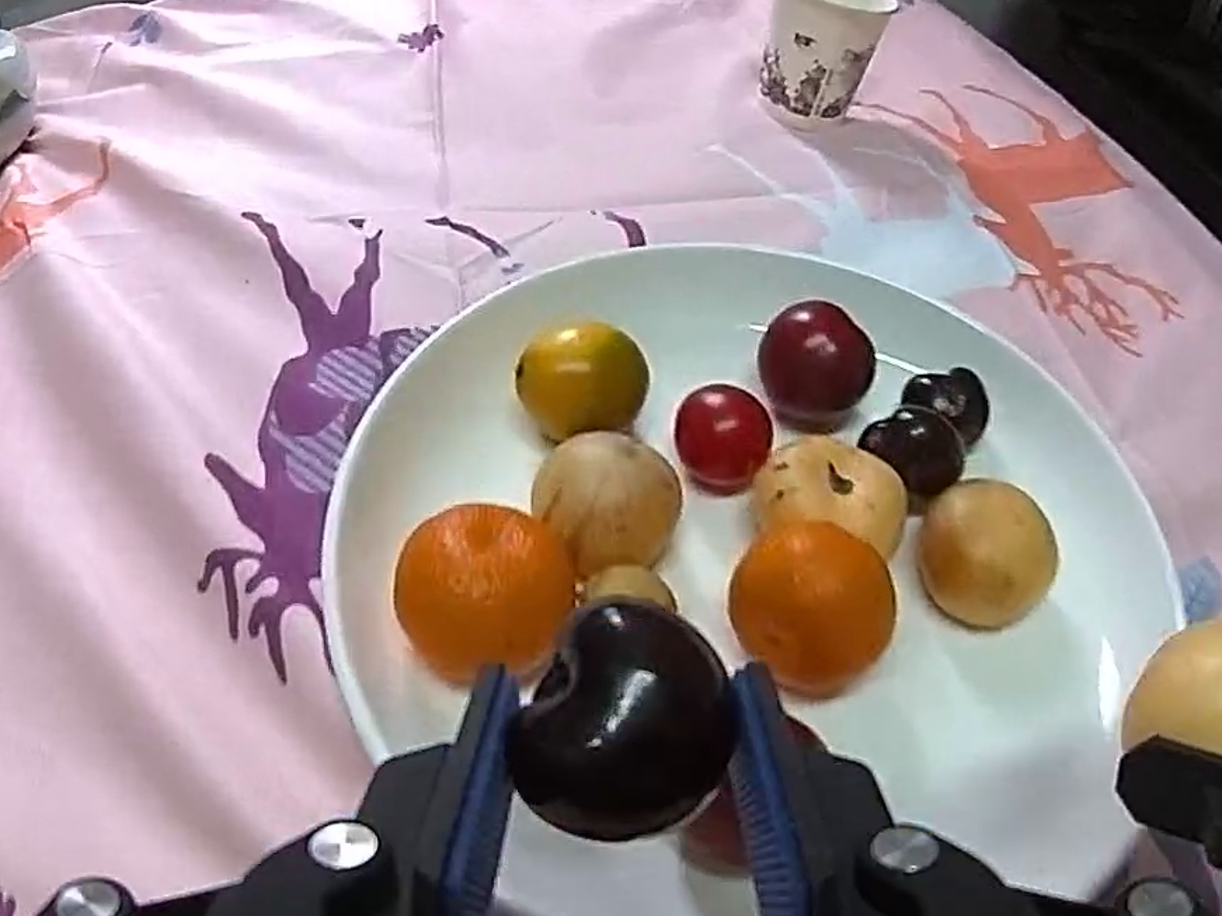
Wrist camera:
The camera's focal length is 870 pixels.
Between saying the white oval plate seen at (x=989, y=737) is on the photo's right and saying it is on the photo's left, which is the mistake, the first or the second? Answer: the second
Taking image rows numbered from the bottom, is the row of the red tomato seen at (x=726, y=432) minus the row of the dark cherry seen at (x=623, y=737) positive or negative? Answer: positive
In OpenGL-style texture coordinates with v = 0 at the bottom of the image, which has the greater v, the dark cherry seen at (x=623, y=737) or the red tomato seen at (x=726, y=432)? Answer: the red tomato
